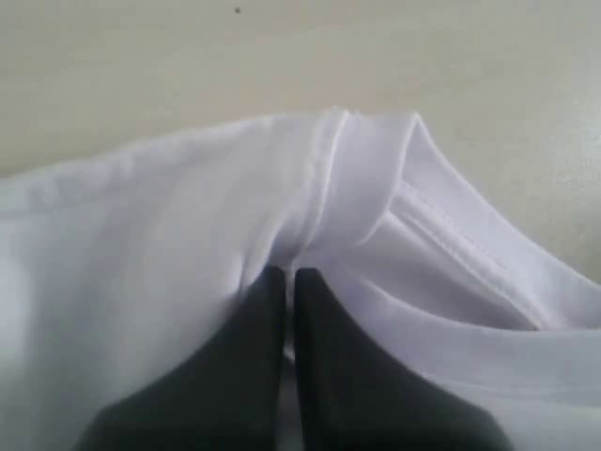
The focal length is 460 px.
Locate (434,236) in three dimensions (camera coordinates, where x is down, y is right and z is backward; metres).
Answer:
(0.010, 0.043, -0.148)

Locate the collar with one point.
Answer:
(451, 234)

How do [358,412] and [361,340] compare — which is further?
[361,340]

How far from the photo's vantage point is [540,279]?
6.28 inches

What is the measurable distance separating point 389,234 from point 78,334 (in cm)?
9.3

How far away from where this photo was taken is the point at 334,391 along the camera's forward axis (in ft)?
0.227

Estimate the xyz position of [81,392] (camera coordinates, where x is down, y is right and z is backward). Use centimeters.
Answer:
(4.7, -5.4, -11.7)

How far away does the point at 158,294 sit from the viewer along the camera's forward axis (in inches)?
4.78

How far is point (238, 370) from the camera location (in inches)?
2.95

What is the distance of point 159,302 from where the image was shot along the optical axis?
121 mm

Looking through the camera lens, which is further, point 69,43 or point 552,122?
point 552,122

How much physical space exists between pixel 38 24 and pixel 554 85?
18.1 centimetres

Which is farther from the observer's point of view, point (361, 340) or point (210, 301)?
point (210, 301)

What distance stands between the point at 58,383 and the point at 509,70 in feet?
0.587

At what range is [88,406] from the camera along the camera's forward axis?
0.116 meters

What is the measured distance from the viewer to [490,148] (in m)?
0.168

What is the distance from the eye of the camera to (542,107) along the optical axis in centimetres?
17.8

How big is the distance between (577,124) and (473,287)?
0.279 ft
